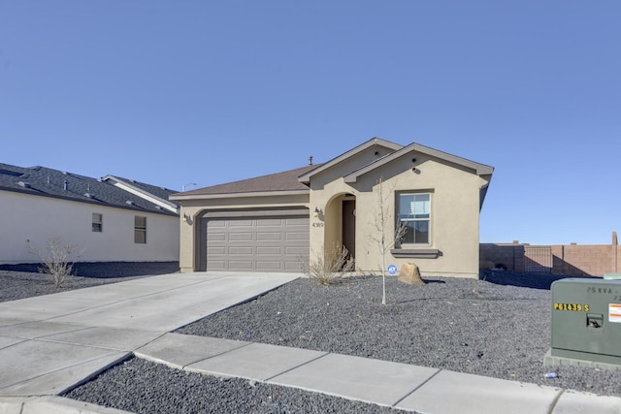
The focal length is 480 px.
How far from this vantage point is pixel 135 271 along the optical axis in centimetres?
2022

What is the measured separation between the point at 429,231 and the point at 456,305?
477 cm

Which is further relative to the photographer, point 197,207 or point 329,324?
point 197,207

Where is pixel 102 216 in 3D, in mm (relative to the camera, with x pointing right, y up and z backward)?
(-10011, -467, -22875)

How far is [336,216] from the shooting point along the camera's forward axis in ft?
54.0

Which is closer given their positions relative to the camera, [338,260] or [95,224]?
[338,260]

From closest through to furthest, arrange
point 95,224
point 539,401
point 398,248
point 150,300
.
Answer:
point 539,401, point 150,300, point 398,248, point 95,224

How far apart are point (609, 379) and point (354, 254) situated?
1143 cm

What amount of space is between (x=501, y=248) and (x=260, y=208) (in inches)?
568

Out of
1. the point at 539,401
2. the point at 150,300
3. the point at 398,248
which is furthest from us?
the point at 398,248

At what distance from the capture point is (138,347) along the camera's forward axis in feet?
23.6

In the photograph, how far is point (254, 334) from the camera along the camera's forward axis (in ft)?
26.1

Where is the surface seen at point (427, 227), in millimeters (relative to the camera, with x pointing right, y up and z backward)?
(3478, -606, -14148)

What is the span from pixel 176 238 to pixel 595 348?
2505cm

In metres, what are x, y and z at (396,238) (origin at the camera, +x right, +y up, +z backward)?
(2.26, -0.82, -12.53)

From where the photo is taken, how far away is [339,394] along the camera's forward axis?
517cm

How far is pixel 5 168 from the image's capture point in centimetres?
2112

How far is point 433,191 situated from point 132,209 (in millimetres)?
16133

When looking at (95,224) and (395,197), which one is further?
(95,224)

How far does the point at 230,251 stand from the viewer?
17641mm

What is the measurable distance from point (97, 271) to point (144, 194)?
30.3 ft

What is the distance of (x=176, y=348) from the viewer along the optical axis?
7.18 m

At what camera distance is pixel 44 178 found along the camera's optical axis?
22016mm
